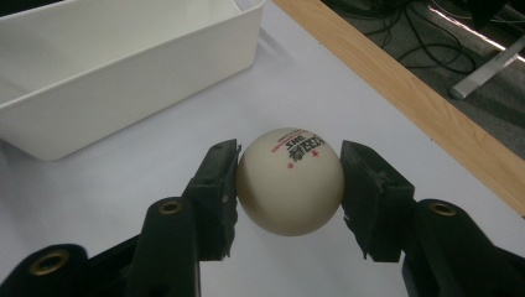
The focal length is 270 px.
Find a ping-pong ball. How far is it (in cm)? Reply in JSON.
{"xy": [290, 178], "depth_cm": 8.1}
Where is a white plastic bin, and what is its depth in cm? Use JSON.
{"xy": [73, 57], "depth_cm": 28.8}
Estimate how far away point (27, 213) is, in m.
0.248
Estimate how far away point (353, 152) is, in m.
0.089
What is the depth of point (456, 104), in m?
1.209
